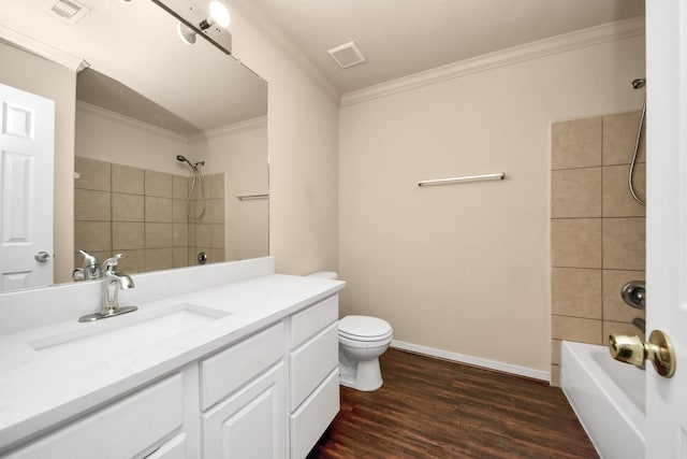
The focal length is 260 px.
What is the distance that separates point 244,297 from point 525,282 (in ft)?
6.25

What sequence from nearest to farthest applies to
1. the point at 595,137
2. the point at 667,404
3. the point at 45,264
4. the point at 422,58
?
1. the point at 667,404
2. the point at 45,264
3. the point at 595,137
4. the point at 422,58

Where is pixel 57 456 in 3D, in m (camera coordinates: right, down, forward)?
(-0.50, 0.39, 0.45)

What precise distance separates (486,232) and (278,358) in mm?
1745

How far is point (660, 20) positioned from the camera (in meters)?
0.43

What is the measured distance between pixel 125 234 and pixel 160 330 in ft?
1.39

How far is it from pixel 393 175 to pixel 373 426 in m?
1.81

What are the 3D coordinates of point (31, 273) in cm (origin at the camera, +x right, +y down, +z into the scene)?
(-98, 14, 82)

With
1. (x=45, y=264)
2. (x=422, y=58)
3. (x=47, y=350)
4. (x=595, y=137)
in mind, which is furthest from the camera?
(x=422, y=58)

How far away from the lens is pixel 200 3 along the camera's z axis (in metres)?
1.31

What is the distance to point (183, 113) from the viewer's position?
1279 millimetres

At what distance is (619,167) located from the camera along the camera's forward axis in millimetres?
1625

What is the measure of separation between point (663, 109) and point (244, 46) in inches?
70.8

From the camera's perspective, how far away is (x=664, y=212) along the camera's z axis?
414 mm

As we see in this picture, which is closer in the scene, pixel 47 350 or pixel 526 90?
pixel 47 350

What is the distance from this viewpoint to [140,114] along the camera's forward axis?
43.6 inches

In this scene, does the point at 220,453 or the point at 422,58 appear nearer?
the point at 220,453

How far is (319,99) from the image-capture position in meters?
2.25

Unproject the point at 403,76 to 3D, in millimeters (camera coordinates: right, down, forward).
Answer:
(507, -1298, 2225)

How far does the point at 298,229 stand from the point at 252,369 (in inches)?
48.3

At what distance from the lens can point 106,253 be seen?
100cm

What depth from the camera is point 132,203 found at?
109 centimetres
